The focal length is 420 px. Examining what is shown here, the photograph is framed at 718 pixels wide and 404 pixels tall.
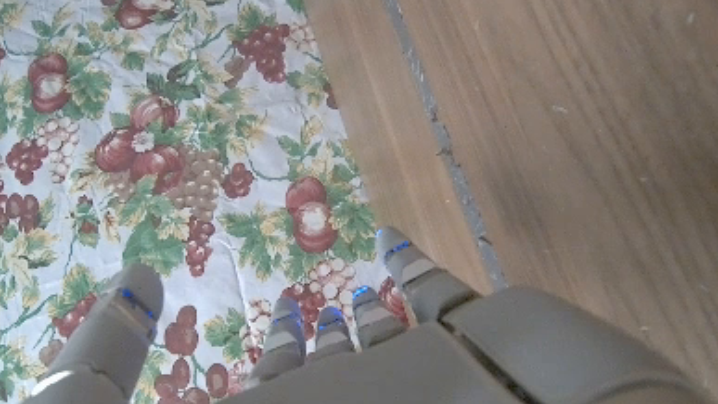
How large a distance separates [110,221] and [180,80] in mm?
209

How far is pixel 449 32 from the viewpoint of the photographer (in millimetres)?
249

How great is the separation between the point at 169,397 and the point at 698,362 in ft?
1.52

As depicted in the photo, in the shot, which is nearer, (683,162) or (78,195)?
(683,162)

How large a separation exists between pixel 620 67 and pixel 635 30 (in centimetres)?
1.1

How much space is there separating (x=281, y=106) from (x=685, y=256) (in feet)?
1.67

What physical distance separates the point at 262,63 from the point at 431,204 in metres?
0.38

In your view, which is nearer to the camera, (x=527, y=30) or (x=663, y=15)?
(x=663, y=15)

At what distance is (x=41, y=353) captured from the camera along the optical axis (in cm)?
43.6

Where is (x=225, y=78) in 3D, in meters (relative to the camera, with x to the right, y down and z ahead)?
(-0.193, -0.159, 0.593)

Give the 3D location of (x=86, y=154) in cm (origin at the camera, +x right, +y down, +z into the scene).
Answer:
(-37.1, -5.9, 53.3)

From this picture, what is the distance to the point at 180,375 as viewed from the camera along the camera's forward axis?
44.5 centimetres

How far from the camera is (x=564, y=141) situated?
0.18m

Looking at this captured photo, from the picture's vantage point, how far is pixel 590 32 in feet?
0.52

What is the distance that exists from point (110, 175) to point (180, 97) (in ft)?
0.46

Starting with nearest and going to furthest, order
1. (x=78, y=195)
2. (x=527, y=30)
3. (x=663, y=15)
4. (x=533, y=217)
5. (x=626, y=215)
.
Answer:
(x=663, y=15), (x=626, y=215), (x=527, y=30), (x=533, y=217), (x=78, y=195)

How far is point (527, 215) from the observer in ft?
0.71

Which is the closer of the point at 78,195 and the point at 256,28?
the point at 78,195

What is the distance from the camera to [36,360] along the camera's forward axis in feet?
1.42

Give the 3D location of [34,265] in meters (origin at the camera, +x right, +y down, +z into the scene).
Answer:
(-0.409, 0.073, 0.472)

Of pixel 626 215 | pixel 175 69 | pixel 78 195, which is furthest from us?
pixel 175 69

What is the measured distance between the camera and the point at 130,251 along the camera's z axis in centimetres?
49.1

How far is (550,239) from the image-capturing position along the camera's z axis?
0.20m
